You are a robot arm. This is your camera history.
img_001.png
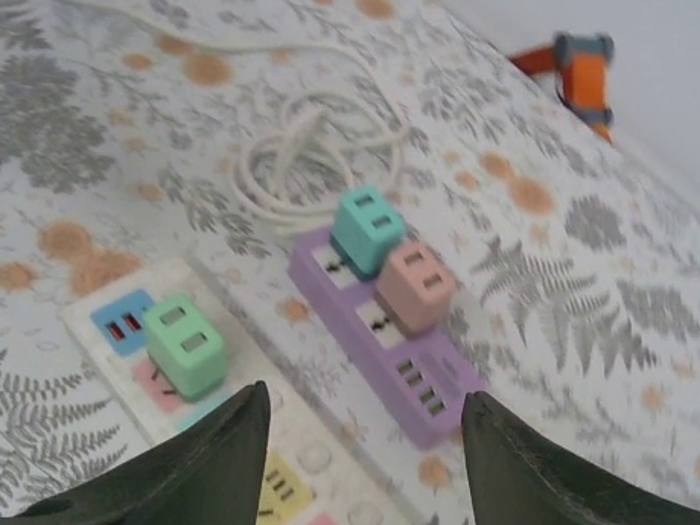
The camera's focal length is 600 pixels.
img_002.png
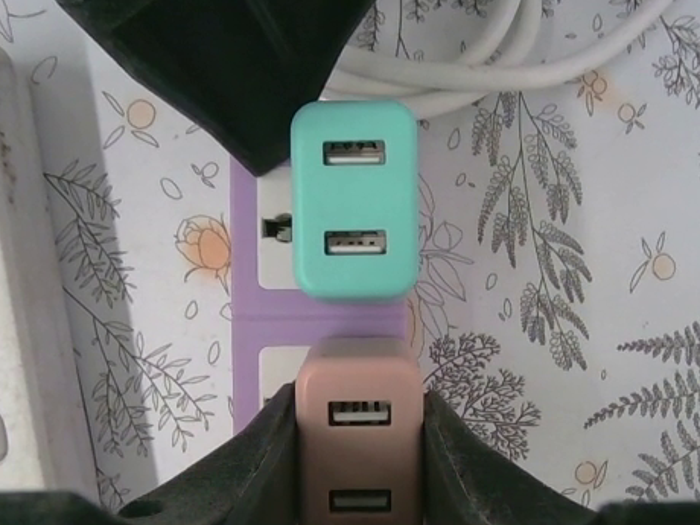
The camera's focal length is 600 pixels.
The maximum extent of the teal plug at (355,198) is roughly 4.0 centimetres.
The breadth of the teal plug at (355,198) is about 2.5 centimetres.
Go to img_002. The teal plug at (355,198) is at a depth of 12.0 centimetres.
